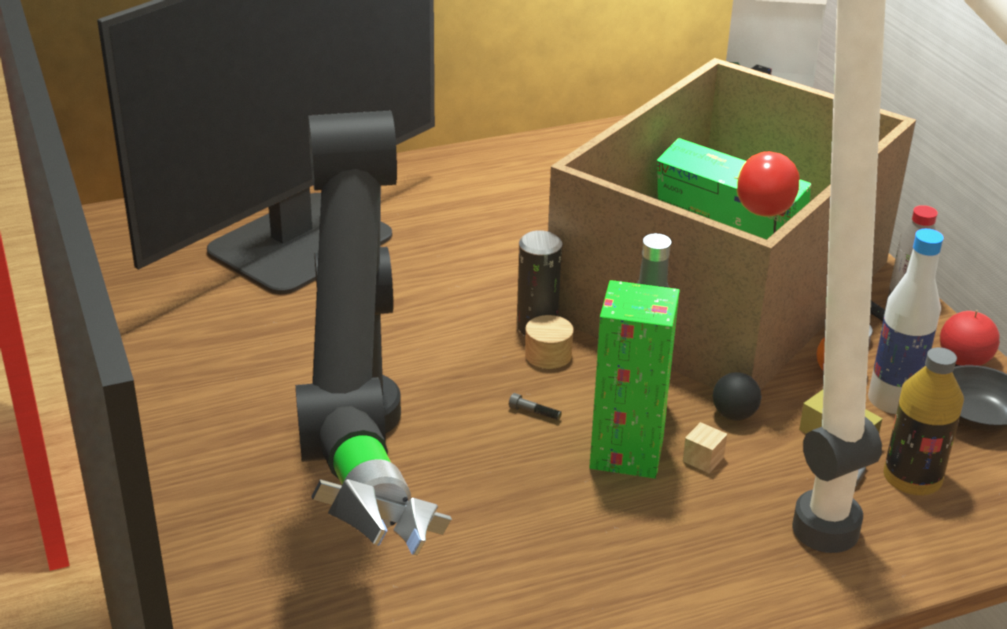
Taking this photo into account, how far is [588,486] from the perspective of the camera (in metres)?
1.593

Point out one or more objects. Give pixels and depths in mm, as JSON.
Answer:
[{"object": "bowl", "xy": [983, 397], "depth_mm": 1733}, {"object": "ball", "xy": [736, 396], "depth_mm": 1658}]

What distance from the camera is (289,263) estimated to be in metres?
1.936

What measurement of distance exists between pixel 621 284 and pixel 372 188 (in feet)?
1.034

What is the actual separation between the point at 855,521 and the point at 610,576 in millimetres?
266

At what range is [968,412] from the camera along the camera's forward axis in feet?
5.608

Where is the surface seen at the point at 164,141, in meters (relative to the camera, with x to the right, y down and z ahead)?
(-0.409, -0.209, 1.730)

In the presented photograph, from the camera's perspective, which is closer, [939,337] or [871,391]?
[871,391]

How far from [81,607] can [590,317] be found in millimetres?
1239

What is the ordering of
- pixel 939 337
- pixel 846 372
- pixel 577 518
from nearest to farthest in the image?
1. pixel 846 372
2. pixel 577 518
3. pixel 939 337

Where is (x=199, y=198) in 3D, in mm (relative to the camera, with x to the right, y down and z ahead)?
(-384, -147, 1810)

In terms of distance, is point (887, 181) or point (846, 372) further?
point (887, 181)

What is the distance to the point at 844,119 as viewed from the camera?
4.282 feet

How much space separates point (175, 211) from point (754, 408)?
2.461 ft

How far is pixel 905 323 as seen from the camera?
1640 millimetres

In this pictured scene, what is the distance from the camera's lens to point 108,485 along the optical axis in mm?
1188

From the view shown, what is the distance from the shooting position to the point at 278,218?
1958 millimetres

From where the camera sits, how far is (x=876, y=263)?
194.8 cm
